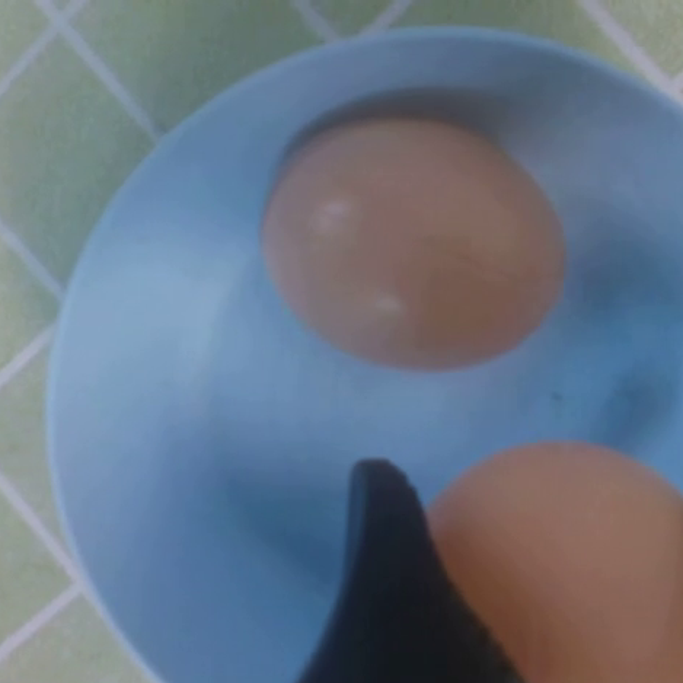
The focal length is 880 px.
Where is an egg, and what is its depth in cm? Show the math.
Position in the image: (414, 246)
Opposite edges: (262, 233), (564, 254)
Size in the image = sqrt((564 - 262)^2 + (254 - 233)^2) = 303 px
True size ≈ 5.2 cm
Depth = focal length * true size / size in the image = 880 * 5.2 / 303 = 15.1 cm
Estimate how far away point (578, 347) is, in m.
0.174
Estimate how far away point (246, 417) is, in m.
0.190
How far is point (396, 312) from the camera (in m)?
0.147
